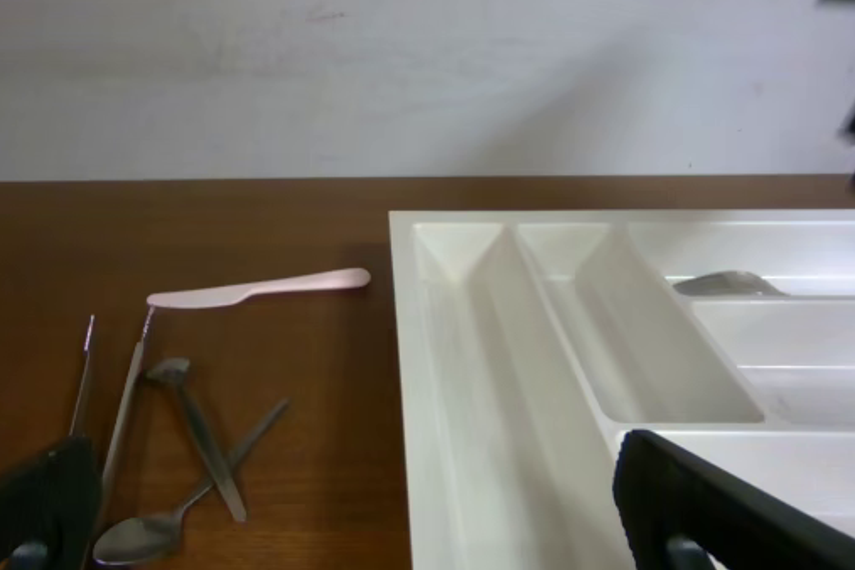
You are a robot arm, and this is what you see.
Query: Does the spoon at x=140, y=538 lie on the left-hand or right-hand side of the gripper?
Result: left
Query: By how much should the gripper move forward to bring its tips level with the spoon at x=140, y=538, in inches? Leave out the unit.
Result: 4.2
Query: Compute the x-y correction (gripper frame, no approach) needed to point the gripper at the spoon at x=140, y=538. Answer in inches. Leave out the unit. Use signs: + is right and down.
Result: [-4.1, 6.2]
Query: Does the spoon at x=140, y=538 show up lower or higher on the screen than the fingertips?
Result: lower
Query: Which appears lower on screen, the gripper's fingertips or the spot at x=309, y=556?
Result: the spot at x=309, y=556
